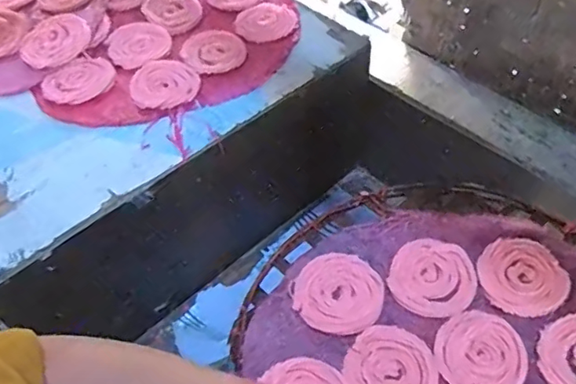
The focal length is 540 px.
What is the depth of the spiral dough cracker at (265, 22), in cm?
71.9
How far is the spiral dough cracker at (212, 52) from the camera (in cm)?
67.9
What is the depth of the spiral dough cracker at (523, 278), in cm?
51.2
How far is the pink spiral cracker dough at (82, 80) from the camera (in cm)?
64.1
